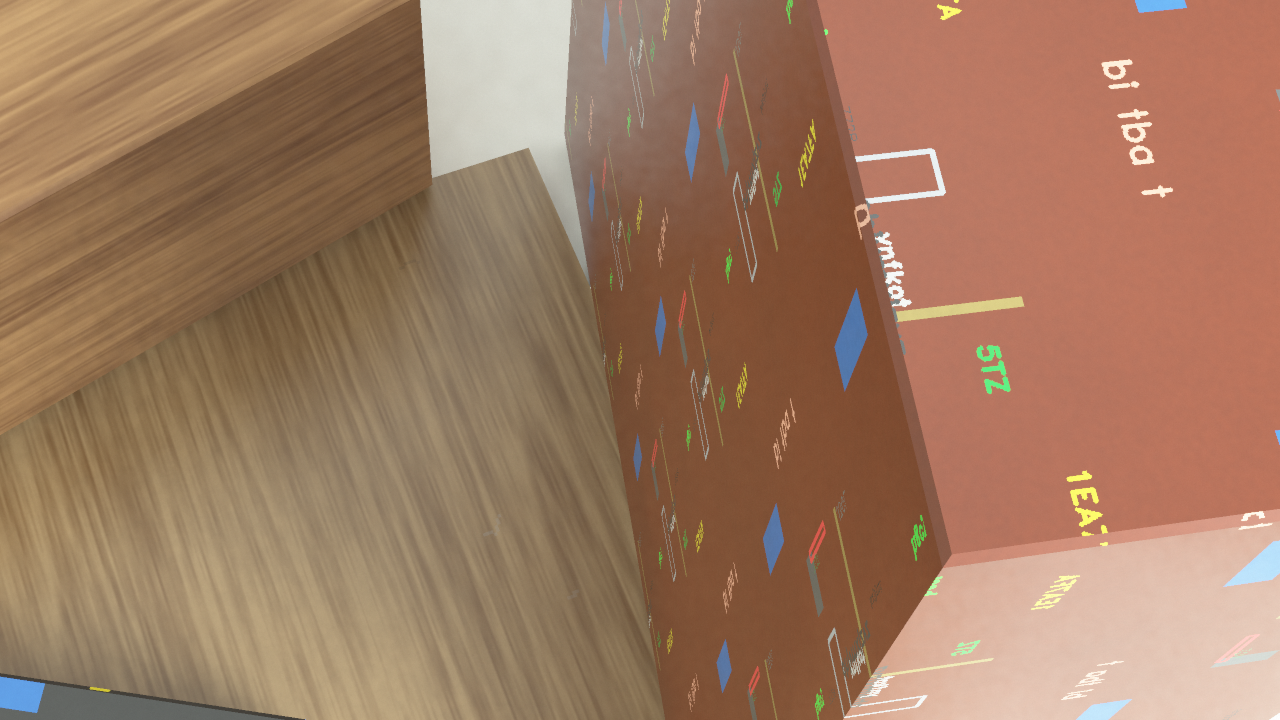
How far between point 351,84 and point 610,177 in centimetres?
5.2

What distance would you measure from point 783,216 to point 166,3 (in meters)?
0.172

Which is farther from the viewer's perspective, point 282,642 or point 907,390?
point 282,642

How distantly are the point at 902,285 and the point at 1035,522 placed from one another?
0.023m

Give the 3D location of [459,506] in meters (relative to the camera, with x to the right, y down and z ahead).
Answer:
(-0.035, 0.028, 0.368)

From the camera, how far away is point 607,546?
1.204 ft

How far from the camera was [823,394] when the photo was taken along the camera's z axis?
188 millimetres

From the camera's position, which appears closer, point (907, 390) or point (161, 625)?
point (907, 390)

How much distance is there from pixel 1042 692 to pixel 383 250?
0.219 meters

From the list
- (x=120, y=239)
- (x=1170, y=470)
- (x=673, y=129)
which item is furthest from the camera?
(x=120, y=239)

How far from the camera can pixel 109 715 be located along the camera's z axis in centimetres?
32.3

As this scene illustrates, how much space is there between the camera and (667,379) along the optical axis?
0.969 feet

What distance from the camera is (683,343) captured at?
0.275 metres

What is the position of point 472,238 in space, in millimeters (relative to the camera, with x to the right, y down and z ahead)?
(-35, -25, 393)

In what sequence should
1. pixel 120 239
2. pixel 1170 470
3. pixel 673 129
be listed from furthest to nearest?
pixel 120 239 → pixel 673 129 → pixel 1170 470

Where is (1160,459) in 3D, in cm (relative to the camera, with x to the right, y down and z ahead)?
(4.3, 0.8, 15.7)

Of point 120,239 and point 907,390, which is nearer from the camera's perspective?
point 907,390

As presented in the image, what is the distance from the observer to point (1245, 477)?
0.157 m

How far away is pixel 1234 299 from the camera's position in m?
0.164

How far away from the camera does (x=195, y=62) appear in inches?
12.83

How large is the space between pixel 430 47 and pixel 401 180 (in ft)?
0.138

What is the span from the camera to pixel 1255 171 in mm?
170

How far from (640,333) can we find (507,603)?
0.070 m
